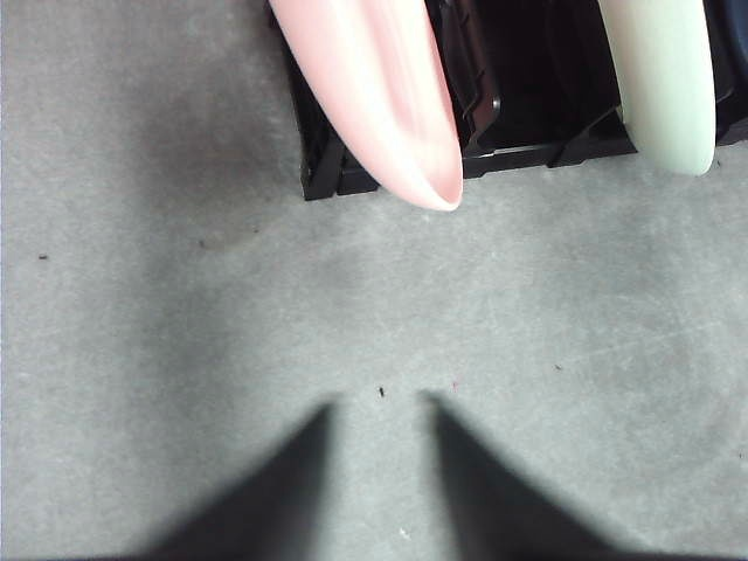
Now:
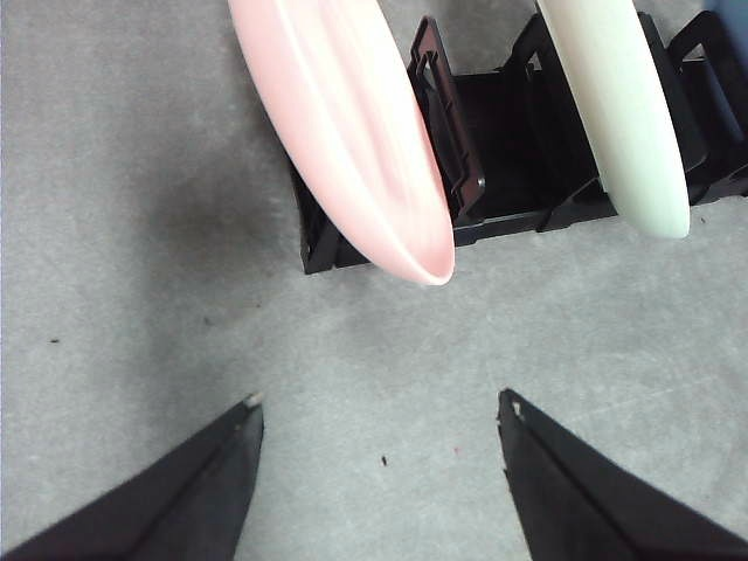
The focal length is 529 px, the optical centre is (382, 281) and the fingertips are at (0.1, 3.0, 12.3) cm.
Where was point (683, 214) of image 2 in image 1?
[707, 149]
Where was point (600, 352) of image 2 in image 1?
[604, 293]
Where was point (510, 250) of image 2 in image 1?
[519, 185]
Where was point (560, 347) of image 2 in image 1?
[564, 287]
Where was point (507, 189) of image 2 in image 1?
[520, 119]
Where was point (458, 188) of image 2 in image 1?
[470, 112]
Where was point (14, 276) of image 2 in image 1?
[0, 188]
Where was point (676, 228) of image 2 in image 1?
[698, 164]
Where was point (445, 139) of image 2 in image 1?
[458, 58]
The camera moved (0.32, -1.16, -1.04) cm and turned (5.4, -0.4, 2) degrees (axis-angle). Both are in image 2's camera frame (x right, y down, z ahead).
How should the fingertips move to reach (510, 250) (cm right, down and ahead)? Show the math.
Same point in image 1: (519, 185)
Lens distortion: small
With the camera's turn undone = (519, 185) rotated by (-5.4, 0.4, -2) degrees = (519, 231)
Disparity in y = 231 − 250 = -19 px
Pixels from centre = 231 − 281 = -50 px
Depth = (focal length × move down − pixels from centre × move ahead) / disparity = (529 × (-1.16) − (-50) × (-1.04)) / (-19) = (-613.64 − 52) / (-19) = -665.64 / (-19) = 35.0 cm
Right of the camera = (x − centre x) × depth / focal length = (510 − 382) × 35.0 / 529 = 8.5 cm
Down from the camera = (y − centre y) × depth / focal length = (250 − 281) × 35.0 / 529 = -2.1 cm
Offset = (right, down, depth) − fingertips = (8.5, -2.1, 35.0) − (0.1, 3.0, 12.3) = (8.4, -5.1, 22.7) cm
Would the fingertips close on that exact spot? no
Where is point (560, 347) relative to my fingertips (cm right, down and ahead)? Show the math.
Same point in image 1: (564, 287)
Lens distortion: small
With the camera's turn undone = (564, 287) rotated by (-5.4, 0.4, -2) degrees = (570, 331)
Disparity in y = 331 − 347 = -16 px
Pixels from centre = 331 − 281 = 50 px
Depth = (focal length × move down − pixels from centre × move ahead) / disparity = (529 × (-1.16) − 50 × (-1.04)) / (-16) = (-613.64 − (-52)) / (-16) = -561.64 / (-16) = 35.1 cm
Right of the camera = (x − centre x) × depth / focal length = (560 − 382) × 35.1 / 529 = 11.8 cm
Down from the camera = (y − centre y) × depth / focal length = (347 − 281) × 35.1 / 529 = 4.4 cm
Offset = (right, down, depth) − fingertips = (11.8, 4.4, 35.1) − (0.1, 3.0, 12.3) = (11.7, 1.4, 22.8) cm
Would the fingertips close on that exact spot? no
